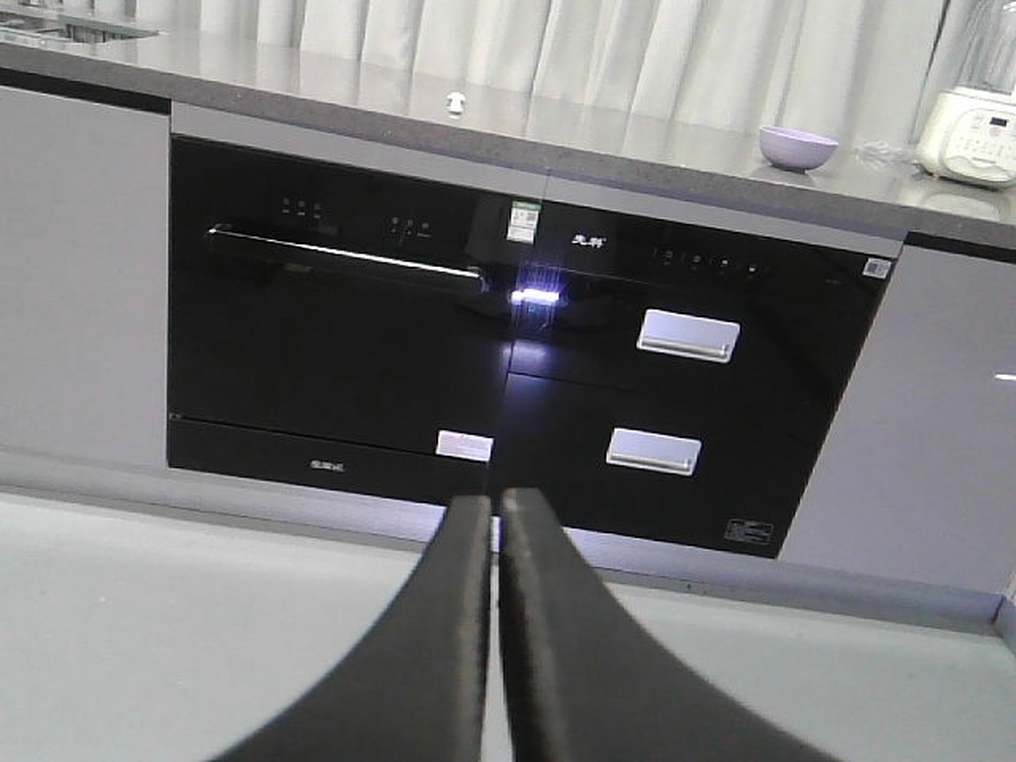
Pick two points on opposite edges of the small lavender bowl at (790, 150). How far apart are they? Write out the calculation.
Real size ≈ 11.6 cm
Edge pixels: (759, 145), (831, 157)
Apparent size = √((831 - 759)² + (157 - 145)²) = 73 px
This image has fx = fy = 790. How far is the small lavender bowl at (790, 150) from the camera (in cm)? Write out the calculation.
Depth = focal length · real size / apparent size = 790 · 11.6 / 73 = 125.5 cm
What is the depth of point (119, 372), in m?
1.374
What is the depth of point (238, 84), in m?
1.179
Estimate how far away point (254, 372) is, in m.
1.372
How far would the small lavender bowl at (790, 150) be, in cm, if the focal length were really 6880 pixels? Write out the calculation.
Depth = focal length · real size / apparent size = 6880 · 11.6 / 73 = 1093.3 cm
